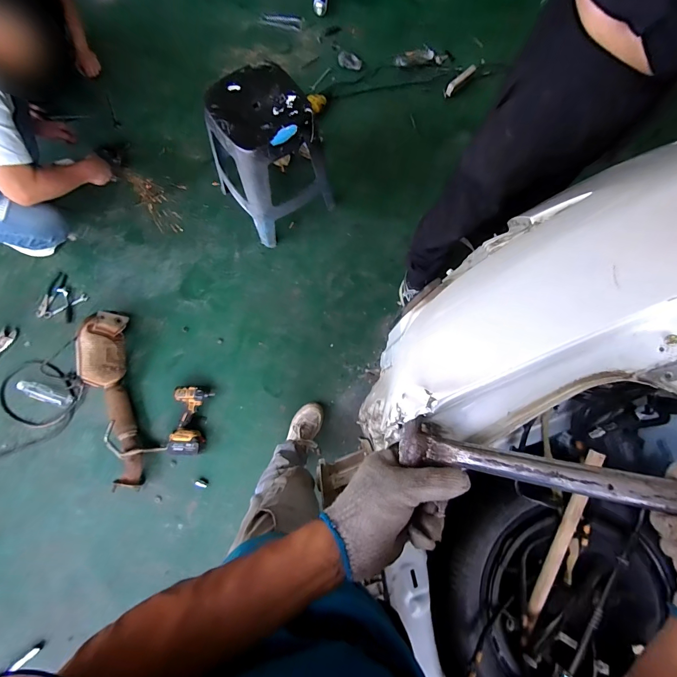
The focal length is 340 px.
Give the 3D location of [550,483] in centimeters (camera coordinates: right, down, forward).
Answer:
(16.5, 11.3, 26.3)

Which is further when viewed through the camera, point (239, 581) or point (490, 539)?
point (490, 539)

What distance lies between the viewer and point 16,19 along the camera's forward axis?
1.065 m

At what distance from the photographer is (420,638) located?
1.815 ft

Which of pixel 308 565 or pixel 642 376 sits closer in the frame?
pixel 308 565

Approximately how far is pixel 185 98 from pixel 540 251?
6.347 feet

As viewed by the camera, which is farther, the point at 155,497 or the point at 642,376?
the point at 155,497

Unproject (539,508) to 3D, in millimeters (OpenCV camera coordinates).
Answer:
(462, 391, 775)

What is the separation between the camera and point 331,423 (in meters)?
1.304

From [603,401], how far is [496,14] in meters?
2.129

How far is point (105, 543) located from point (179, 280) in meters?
1.108

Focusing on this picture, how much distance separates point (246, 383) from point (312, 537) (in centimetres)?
111.8

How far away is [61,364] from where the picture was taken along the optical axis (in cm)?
132.4

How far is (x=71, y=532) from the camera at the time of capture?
135.9 centimetres

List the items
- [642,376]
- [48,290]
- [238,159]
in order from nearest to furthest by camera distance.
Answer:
[642,376] → [238,159] → [48,290]

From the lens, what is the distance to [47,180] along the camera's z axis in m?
1.057

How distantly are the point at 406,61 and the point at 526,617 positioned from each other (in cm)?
222.3

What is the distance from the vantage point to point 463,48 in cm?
176.6

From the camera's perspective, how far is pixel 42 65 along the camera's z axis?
1.184m

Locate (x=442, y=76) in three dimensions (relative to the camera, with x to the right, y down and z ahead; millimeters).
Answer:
(521, -1307, 1682)

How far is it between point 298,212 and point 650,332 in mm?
1369

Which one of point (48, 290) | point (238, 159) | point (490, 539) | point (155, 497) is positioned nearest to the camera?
point (490, 539)

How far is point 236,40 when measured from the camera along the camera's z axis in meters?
1.733
